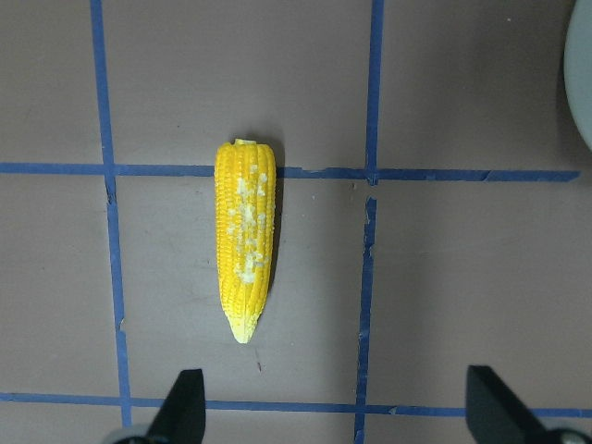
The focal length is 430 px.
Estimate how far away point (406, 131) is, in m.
0.374
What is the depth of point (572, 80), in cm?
34.2
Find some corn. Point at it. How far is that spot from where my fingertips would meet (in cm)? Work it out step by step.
Where the fingertips would meet: pixel (331, 377), depth ≈ 16.0 cm
Corn: pixel (245, 164), depth ≈ 34.3 cm
Forward = object depth - fingertip depth = 34.3 - 16.0 = 18.3 cm
Right of the fingertips ≈ -5.6 cm
Down from the fingertips ≈ -10.4 cm
Straight-line distance = sqrt(forward^2 + right^2 + down^2) = sqrt(18.3^2 + (-5.6)^2 + (-10.4)^2) = 21.8 cm
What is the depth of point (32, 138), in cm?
38.3
